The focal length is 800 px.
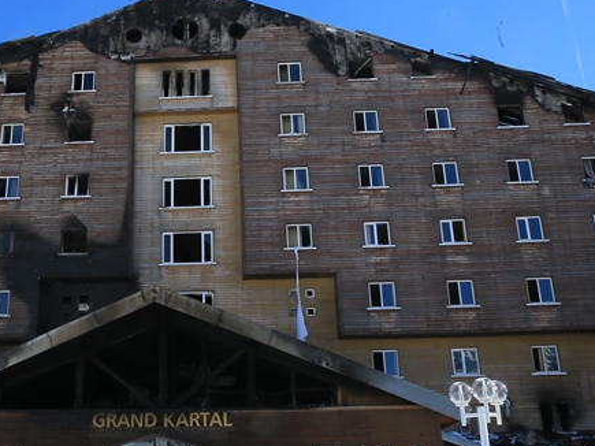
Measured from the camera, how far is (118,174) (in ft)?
146

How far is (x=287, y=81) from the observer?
47649 mm

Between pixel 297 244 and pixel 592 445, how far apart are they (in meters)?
16.9

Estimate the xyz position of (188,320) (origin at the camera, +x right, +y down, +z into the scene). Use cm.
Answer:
(-341, 304, 2479)

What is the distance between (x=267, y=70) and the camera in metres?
47.7

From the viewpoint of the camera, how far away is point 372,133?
153 feet

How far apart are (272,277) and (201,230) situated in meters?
4.77

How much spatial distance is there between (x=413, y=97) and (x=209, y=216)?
1386cm

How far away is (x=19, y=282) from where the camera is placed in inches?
1655

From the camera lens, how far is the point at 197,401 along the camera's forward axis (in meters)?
29.7

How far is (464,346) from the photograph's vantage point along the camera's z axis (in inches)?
1706

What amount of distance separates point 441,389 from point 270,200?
13.2 metres

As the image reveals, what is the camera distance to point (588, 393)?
4256 cm

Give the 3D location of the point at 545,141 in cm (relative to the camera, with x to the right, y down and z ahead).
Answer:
(1376, -461, 4724)

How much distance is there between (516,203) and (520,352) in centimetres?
813

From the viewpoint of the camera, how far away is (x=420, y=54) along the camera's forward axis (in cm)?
4860

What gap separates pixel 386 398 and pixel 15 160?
94.8ft

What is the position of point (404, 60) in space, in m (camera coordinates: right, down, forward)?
(6.24, -9.64, 48.67)
